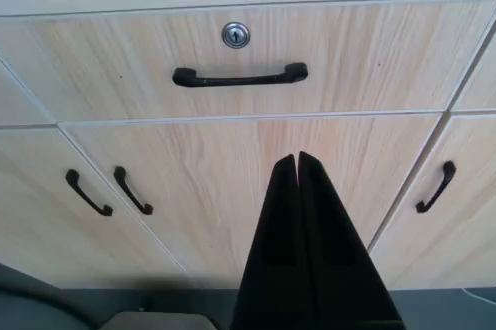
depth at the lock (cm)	29.4
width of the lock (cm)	2.5
